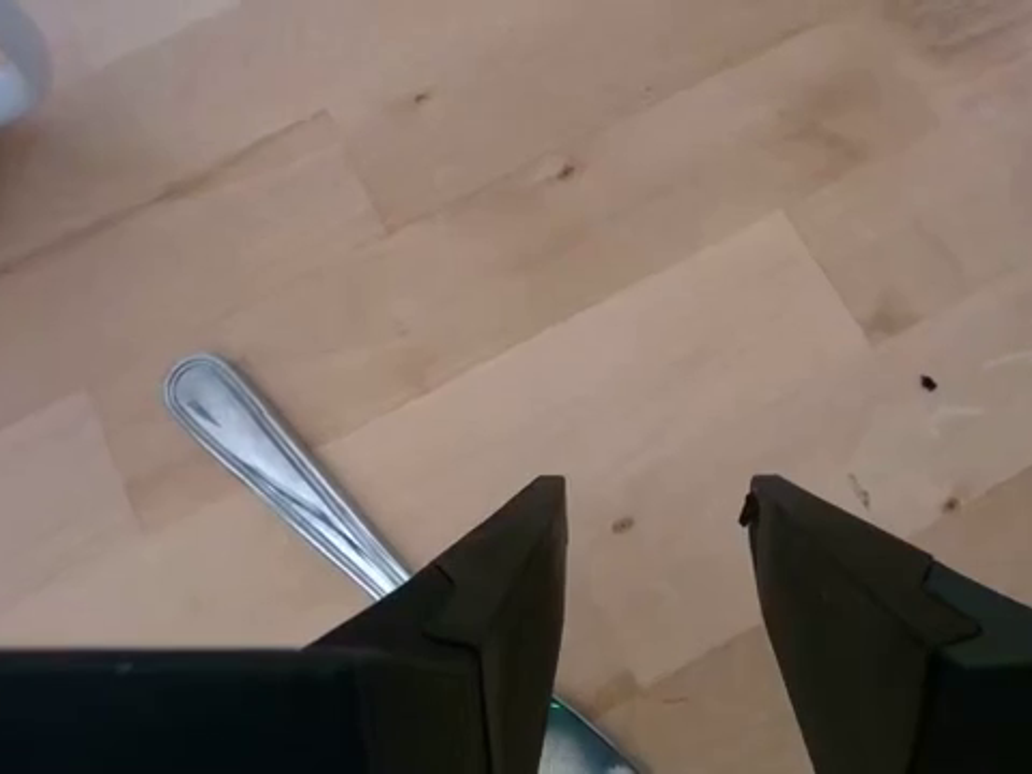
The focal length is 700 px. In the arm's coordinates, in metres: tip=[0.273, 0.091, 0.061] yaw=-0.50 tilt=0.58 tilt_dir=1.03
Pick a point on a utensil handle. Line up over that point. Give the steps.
Utensil handle: pixel (282, 474)
Spot straight below the gripper: (624, 532)
Error right in the picture ≈ -0.089 m
Error up in the picture ≈ 0.015 m
Picture right, in the arm's axes = (cos(yaw), sin(yaw)) = (cos(-0.50), sin(-0.50)) = (0.878, -0.479)
Picture up, in the arm's axes = (-sin(yaw), cos(yaw)) = (0.479, 0.878)
Move = error right · picture right + error up · picture up = -0.089 · (0.878, -0.479) + 0.015 · (0.479, 0.878) = (-0.071, 0.056) m
Target = tip + move = (0.273, 0.091) + (-0.071, 0.056) = (0.202, 0.147) m
Length of the move = √((-0.071)² + 0.056²) = 0.090 m
Lined up before the move (within 0.02 m)? 0.090 ≥ 0.02, so no
